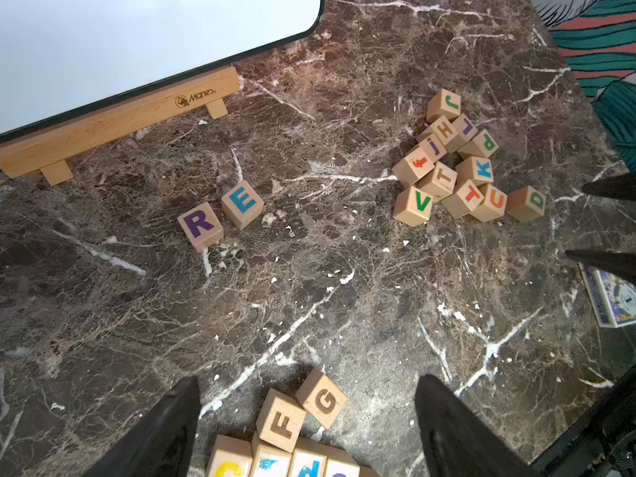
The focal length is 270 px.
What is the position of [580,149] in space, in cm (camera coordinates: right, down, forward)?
(43.0, -13.8, 47.2)

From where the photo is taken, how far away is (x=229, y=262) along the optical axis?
266 millimetres

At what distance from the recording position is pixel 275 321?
26.7cm

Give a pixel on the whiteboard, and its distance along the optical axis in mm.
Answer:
(88, 48), 187 mm

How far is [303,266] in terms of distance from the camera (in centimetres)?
28.8

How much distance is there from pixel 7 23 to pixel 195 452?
12.25 inches

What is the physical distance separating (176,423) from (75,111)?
242mm

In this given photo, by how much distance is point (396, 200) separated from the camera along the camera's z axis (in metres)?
0.334

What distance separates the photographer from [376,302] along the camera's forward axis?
30.4cm

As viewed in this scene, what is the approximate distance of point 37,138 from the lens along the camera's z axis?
0.609 ft

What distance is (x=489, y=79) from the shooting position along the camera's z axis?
44.4 cm

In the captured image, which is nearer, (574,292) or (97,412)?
(97,412)

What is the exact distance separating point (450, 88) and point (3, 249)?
54.4 centimetres

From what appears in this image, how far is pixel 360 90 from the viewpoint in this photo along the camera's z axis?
1.189 feet

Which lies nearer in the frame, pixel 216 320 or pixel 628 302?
pixel 216 320

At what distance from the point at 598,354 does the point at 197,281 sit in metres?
0.507

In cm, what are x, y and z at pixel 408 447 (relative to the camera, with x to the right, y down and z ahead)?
(8.9, 19.3, 28.1)
